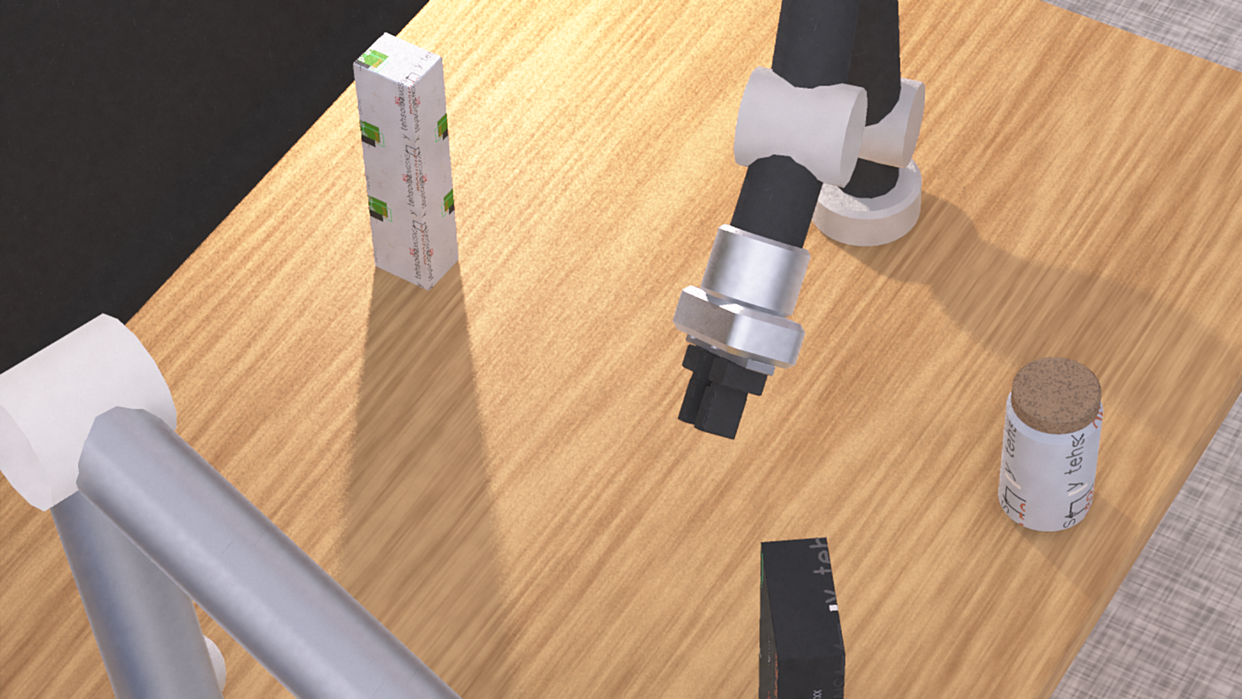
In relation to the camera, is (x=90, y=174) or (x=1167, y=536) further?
(x=1167, y=536)

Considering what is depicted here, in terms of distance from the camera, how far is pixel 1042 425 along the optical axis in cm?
214.2

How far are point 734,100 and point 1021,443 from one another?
1.504 ft

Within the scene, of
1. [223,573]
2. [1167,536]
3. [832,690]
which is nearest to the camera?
[223,573]

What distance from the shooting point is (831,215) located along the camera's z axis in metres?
2.386

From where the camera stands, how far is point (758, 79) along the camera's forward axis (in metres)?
2.031

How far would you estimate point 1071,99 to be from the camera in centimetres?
250.1

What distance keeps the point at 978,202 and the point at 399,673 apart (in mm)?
1183

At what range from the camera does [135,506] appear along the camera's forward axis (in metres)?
1.355

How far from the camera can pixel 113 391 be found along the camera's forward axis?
4.493 feet

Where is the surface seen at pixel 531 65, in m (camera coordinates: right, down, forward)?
(-0.067, -0.214, 2.540)

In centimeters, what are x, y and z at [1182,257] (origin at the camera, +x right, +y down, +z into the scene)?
(39.7, -6.5, 238.8)

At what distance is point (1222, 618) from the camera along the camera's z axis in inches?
121.65

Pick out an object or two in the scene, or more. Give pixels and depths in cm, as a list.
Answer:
- box [406, 160]: 229.4 cm

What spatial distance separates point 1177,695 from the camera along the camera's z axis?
9.947ft

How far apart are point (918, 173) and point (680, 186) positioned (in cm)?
17.4

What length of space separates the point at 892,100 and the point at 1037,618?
0.383 meters

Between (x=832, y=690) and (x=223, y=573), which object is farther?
(x=832, y=690)
